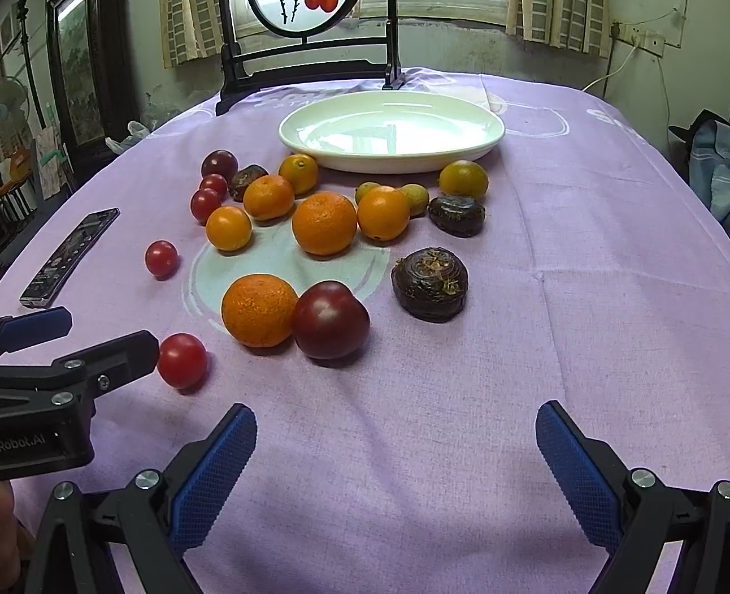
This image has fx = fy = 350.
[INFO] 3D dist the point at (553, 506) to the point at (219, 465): 13.3 centimetres
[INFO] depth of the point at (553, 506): 11.5 centimetres
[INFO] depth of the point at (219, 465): 8.2 centimetres
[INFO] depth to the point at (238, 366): 18.4 centimetres
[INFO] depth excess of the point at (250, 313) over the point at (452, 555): 6.7 centimetres
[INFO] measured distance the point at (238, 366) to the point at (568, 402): 17.8 centimetres
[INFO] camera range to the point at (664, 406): 13.2 centimetres
